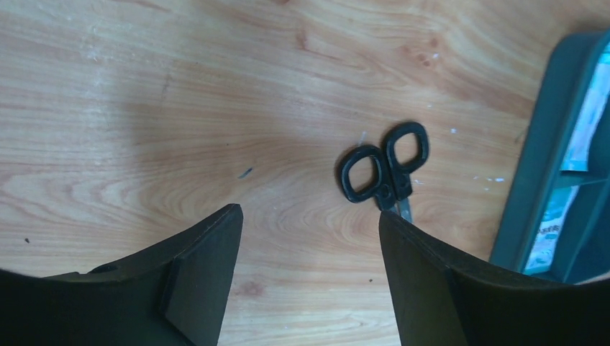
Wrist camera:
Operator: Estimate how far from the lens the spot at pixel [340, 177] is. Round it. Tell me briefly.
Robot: That's 0.18 meters.
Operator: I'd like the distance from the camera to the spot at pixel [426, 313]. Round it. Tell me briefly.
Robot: Depth: 0.09 meters.
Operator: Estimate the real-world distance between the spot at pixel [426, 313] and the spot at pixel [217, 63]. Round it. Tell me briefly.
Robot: ~0.12 meters
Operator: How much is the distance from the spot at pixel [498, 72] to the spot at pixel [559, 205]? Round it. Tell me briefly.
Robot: Approximately 0.14 meters.
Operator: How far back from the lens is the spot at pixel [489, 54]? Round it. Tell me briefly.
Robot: Close to 0.19 meters.
